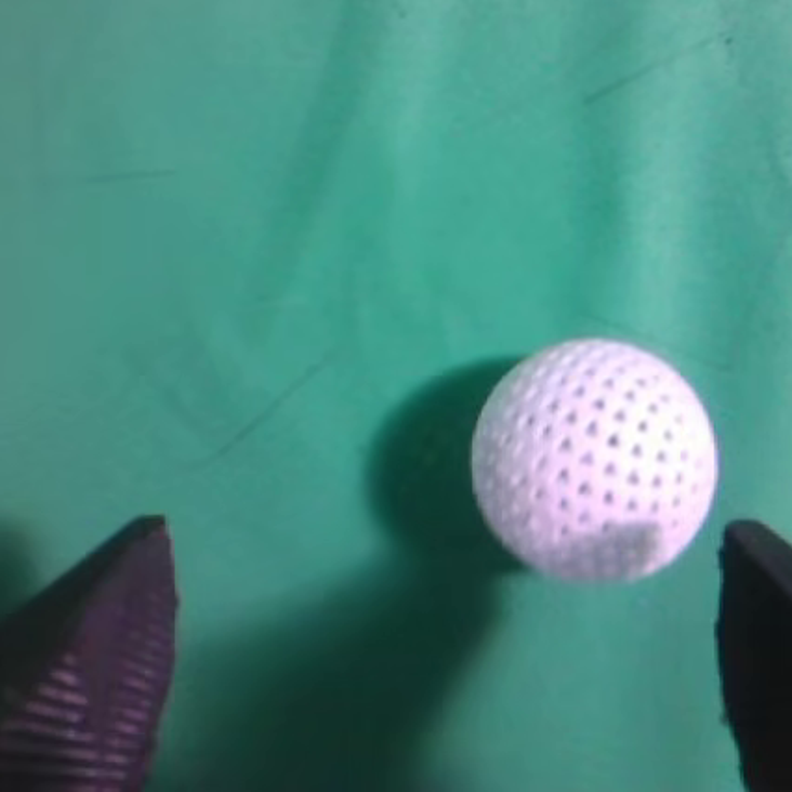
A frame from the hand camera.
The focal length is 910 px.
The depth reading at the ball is 14.3 cm.
